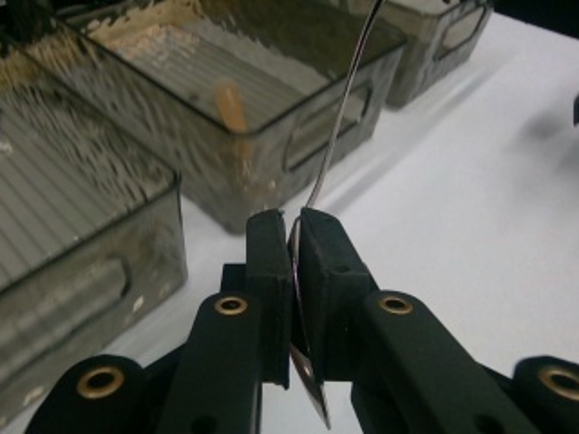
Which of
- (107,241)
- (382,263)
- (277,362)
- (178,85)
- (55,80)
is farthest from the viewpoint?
(178,85)

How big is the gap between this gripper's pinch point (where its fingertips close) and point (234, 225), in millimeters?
118

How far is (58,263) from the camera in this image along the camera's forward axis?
0.12 m

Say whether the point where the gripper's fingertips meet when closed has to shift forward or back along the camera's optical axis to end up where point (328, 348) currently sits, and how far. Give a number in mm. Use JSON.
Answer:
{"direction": "back", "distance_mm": 32}

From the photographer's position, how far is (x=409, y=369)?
0.06 meters

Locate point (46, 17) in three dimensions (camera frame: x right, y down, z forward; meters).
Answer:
(-0.157, -0.129, 0.238)

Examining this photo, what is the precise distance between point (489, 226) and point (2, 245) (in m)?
0.30

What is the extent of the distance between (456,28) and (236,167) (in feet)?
0.80

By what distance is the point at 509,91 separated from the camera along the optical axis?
383mm

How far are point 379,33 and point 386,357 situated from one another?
10.01 inches

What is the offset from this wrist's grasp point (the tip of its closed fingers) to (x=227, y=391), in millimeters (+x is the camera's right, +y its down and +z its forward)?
(-7, 16, -62)

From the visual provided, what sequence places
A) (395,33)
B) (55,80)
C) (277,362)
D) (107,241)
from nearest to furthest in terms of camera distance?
(277,362) → (107,241) → (55,80) → (395,33)

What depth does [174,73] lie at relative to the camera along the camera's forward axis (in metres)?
0.34

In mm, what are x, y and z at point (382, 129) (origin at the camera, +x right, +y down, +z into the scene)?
(74, -70, 322)

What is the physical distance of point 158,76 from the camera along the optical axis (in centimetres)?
33.3

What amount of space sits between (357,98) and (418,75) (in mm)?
104

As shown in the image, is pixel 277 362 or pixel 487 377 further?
pixel 277 362

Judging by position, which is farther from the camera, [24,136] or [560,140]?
[560,140]

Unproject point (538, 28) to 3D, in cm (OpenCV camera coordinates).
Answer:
(28.7, -21.9, 48.0)

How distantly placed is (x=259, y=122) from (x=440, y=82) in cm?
18.7

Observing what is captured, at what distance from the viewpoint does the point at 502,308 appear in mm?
228

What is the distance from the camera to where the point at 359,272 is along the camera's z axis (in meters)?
0.08

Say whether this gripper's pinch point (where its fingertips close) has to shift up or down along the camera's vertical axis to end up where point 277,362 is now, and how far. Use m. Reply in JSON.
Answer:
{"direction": "down", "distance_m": 0.023}

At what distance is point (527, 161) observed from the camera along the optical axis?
318 mm

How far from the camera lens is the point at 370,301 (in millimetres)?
75

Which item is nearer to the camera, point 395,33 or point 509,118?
point 395,33

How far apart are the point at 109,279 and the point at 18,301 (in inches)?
1.41
